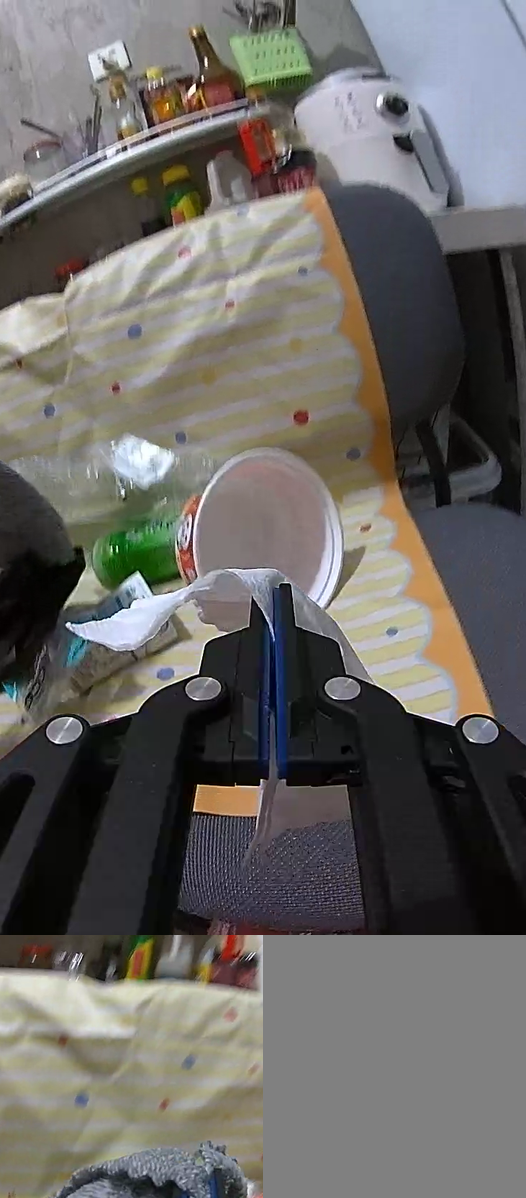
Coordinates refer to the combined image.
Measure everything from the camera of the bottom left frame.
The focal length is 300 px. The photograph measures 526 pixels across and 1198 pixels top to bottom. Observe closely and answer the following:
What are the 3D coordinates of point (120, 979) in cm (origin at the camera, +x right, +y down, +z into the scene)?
(-3.4, -22.6, 76.5)

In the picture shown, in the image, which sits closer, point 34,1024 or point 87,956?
point 34,1024

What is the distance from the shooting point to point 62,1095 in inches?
13.29

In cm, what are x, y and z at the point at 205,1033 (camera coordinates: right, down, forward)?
(9.3, -4.4, 38.0)

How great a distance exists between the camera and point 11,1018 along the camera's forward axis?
0.331 metres

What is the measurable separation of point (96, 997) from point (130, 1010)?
0.147 ft

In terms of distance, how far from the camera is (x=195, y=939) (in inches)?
30.34

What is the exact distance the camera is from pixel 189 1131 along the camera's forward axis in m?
0.368

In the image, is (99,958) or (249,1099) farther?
(99,958)

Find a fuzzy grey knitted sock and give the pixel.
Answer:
(143,1187)

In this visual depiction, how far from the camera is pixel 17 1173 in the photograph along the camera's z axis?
1.088ft

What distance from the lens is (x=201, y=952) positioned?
2.537 ft

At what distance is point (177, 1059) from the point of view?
363mm

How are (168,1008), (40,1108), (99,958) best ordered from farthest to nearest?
(99,958), (168,1008), (40,1108)

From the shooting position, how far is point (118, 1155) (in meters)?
0.353

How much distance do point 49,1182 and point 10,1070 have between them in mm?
140

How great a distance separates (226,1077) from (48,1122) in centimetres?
23.1

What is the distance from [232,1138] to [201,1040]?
0.141 metres
